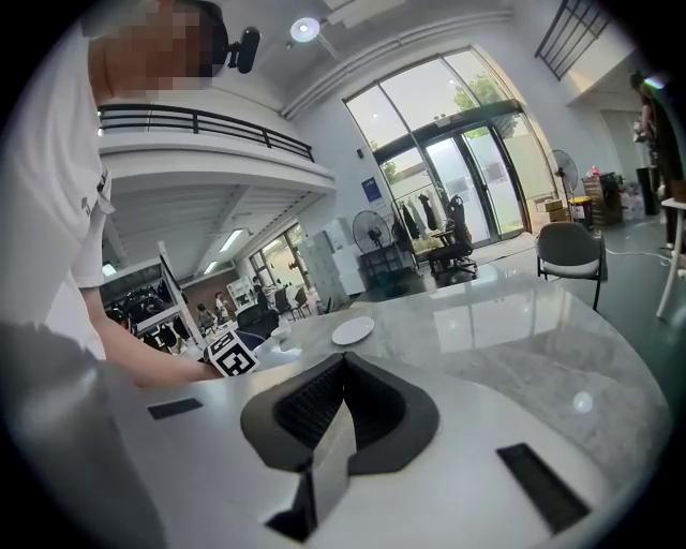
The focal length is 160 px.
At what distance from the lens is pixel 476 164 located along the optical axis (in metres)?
2.33

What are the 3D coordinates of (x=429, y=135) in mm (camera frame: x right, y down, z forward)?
(1743, -2830, 2492)

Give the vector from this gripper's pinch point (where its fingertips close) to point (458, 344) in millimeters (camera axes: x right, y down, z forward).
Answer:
(262, 107, 195)

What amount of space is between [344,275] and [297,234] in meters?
2.15

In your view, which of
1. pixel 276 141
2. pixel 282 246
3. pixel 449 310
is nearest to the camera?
pixel 449 310

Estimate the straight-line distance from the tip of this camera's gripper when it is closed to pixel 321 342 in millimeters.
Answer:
512

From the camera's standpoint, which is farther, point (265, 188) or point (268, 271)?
point (268, 271)

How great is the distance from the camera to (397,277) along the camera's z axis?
3.31 meters

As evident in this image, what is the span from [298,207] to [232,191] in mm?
1918

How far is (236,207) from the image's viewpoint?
2.31 meters

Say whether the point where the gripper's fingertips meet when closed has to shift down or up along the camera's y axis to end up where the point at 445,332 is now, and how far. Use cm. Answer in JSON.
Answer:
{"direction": "down", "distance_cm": 9.7}

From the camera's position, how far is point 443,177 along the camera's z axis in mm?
2722

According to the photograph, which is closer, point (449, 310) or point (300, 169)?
point (449, 310)

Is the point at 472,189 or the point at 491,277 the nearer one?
the point at 491,277

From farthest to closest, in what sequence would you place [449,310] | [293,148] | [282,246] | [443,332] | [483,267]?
[282,246] > [293,148] > [483,267] > [449,310] > [443,332]

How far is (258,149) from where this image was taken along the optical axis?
1754 mm

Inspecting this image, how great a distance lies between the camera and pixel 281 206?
3.72 meters

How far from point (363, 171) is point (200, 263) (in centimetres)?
486.7

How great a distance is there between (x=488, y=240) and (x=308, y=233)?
4239mm

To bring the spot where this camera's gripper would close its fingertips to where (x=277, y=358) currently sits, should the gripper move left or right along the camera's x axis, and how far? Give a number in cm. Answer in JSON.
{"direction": "left", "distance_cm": 25.4}

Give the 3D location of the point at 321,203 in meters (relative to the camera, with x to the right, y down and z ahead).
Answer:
(-0.567, -1.715, 3.740)

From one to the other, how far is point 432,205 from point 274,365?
327.6 cm

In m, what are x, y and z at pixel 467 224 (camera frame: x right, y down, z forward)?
(2.565, -1.014, 2.808)

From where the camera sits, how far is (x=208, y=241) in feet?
10.29

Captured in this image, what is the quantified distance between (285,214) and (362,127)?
2927 mm

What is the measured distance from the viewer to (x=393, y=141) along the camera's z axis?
2.78 metres

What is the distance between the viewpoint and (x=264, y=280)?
5163 mm
